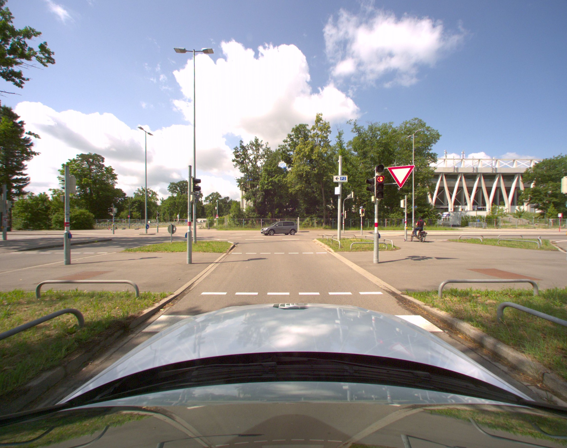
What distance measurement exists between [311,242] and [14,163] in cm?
6424

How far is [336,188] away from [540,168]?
6431cm

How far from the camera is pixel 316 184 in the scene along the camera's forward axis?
37.1m

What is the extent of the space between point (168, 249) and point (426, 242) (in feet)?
53.4

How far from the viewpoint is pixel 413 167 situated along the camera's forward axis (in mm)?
7150

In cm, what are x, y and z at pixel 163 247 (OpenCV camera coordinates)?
(-684, 133, 1168)

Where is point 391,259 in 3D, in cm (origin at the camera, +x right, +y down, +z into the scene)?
(398, 140, 812)

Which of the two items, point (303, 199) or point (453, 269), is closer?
point (453, 269)

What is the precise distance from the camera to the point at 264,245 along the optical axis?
13.6 metres

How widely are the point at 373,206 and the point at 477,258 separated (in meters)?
36.8

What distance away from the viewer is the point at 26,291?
441 centimetres

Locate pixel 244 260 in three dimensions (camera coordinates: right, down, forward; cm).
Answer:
(-171, 149, 839)

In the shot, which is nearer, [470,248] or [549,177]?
[470,248]

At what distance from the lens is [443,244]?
13.4 m

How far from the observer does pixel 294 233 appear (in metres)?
25.1

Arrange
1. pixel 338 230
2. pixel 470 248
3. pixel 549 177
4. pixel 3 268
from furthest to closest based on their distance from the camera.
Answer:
1. pixel 549 177
2. pixel 338 230
3. pixel 470 248
4. pixel 3 268

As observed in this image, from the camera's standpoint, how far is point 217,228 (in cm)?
4250

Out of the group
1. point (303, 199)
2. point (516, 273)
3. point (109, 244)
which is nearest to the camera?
point (516, 273)

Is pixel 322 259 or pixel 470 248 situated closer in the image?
pixel 322 259

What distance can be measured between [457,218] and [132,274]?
226 feet

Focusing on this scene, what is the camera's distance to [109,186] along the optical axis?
70.1 meters

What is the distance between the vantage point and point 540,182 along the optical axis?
60343 millimetres

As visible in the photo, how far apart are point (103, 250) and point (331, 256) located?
1192cm
